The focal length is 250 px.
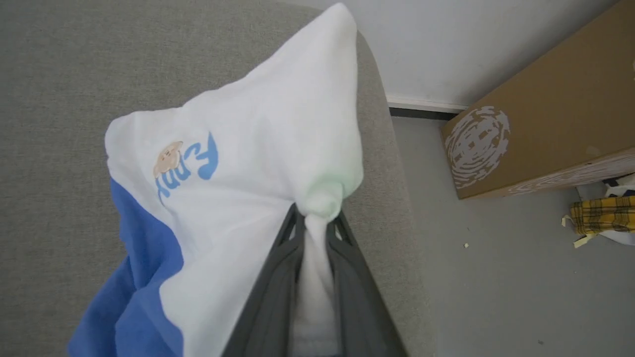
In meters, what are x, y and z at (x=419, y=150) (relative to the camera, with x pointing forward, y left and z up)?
(0.736, -0.315, 0.078)

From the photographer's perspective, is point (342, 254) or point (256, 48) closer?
point (342, 254)

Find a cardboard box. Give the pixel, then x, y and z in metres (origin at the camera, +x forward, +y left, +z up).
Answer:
(540, 123), at (0.505, -0.484, 0.114)

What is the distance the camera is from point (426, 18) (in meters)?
0.45

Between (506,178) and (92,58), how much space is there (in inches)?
30.14

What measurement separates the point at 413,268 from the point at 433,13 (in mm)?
457

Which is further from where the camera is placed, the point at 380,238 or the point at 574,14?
the point at 574,14

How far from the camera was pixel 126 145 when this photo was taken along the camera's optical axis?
14.6 centimetres

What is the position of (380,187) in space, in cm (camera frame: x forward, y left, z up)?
(25.5, -6.8, -1.2)

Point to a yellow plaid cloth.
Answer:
(600, 216)

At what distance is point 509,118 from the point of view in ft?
1.87

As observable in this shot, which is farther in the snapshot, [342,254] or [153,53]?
[153,53]

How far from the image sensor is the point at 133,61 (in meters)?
0.21

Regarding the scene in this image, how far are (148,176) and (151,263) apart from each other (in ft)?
0.17

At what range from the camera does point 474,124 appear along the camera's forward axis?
658mm

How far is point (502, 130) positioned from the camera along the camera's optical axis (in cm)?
58.4

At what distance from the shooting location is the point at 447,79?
62.4 centimetres

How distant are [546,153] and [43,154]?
76.1cm

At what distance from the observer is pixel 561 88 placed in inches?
18.35
